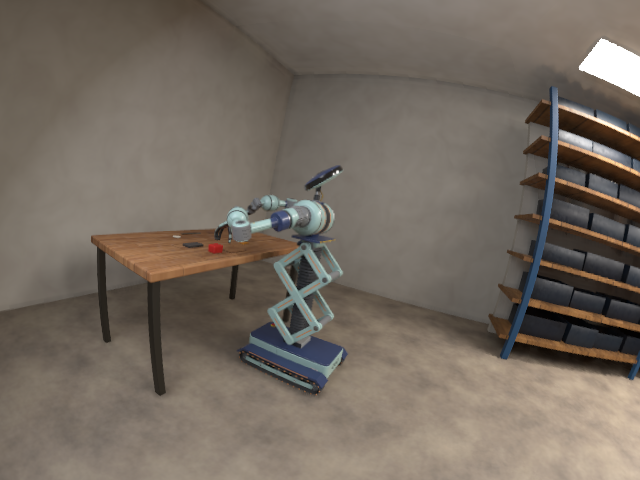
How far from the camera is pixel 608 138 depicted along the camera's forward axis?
1.873m

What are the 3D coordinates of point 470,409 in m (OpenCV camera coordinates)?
(1.074, 1.210, 1.541)

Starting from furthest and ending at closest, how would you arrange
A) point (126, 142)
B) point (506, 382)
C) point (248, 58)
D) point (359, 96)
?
point (359, 96)
point (248, 58)
point (126, 142)
point (506, 382)

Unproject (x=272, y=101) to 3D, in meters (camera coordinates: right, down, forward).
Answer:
(-0.746, -2.175, 3.988)

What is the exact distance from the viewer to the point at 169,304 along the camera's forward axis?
93.19 inches

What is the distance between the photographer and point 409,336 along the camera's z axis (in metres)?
2.713

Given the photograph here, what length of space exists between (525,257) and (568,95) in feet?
7.853

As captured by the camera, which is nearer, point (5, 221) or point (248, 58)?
point (5, 221)

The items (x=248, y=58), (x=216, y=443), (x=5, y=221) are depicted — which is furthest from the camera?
(x=248, y=58)

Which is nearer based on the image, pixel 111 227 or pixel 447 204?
pixel 111 227

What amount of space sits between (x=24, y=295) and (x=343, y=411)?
2.689 metres

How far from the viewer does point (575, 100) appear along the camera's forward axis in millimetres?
2275

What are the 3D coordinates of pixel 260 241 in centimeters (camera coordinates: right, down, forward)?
(-49.6, 1.3, 229.9)

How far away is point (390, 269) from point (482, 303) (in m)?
1.433

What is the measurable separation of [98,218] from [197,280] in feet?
4.738

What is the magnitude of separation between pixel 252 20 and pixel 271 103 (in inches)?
57.57

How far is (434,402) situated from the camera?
5.352 ft

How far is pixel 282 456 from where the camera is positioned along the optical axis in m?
1.062

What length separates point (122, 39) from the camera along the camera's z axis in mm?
1631

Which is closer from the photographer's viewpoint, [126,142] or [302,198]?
[126,142]

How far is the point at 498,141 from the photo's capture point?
314.2cm

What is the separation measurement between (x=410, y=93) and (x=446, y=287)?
283.9 cm

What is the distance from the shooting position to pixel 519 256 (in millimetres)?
2381
